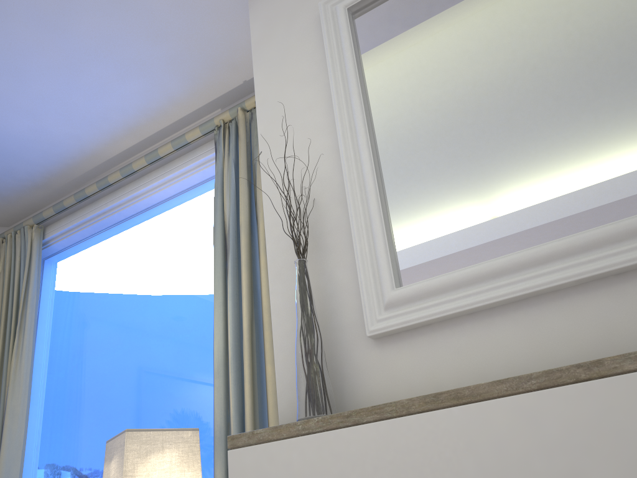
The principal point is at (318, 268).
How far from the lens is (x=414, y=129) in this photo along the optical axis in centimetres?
122

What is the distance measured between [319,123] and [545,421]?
2.91 ft

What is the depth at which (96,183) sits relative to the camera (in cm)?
241

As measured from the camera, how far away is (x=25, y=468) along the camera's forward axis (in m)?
2.33

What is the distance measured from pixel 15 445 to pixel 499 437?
2098mm

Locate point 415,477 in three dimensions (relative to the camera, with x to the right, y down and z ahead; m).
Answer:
(0.16, 0.34, 0.90)

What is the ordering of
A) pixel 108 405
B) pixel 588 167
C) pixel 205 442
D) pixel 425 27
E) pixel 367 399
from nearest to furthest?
pixel 588 167
pixel 367 399
pixel 425 27
pixel 205 442
pixel 108 405

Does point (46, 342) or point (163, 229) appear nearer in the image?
point (163, 229)

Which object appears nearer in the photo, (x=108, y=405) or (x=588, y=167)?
(x=588, y=167)

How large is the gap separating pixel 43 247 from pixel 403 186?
2.13 meters

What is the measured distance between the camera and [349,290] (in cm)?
119

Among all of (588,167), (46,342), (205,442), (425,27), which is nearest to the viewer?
(588,167)

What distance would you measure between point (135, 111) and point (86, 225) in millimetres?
642

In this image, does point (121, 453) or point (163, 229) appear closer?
point (121, 453)

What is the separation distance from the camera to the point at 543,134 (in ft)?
3.47

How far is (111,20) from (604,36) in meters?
1.47

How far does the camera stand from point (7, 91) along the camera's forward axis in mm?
2024

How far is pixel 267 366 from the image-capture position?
160cm

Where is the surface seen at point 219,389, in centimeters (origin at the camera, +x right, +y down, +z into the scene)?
(-31, 37, 170)

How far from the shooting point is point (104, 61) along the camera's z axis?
195 centimetres

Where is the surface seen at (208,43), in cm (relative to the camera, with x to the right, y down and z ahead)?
(-39, -78, 192)

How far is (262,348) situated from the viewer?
1.70 m

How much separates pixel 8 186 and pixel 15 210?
223 mm
